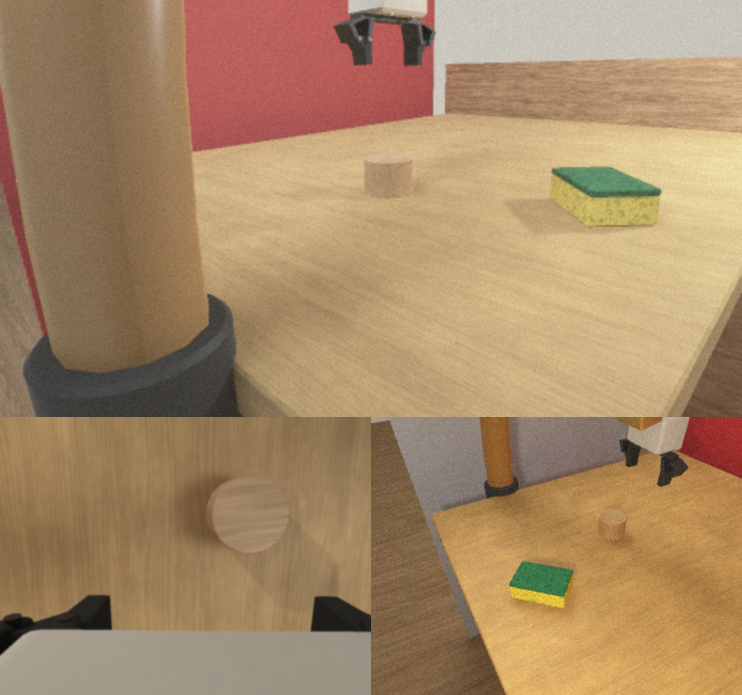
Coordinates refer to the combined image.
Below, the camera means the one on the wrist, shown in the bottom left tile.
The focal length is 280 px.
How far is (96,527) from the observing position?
233 millimetres

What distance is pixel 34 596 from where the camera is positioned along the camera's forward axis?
0.244 meters

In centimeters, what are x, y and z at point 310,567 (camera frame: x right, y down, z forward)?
(10.9, 1.0, 24.6)

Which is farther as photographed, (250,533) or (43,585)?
(43,585)

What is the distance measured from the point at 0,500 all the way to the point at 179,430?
15.6 cm

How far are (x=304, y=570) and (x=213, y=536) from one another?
0.086 m

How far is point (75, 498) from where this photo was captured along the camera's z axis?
0.228 m

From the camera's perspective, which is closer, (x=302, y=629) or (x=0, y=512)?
(x=0, y=512)

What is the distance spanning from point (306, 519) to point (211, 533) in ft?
0.266

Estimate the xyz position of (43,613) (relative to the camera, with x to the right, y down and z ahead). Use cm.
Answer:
(-12.7, 5.1, 24.7)

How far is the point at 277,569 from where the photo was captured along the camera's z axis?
0.245 metres

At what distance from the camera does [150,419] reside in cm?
21.7

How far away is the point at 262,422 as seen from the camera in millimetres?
220

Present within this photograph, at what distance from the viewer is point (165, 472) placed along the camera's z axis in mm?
226

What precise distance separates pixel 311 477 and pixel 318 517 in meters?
0.033

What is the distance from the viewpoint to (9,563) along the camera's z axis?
9.34 inches

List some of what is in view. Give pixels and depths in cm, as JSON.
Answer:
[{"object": "cylinder", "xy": [248, 514], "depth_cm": 19.6}]
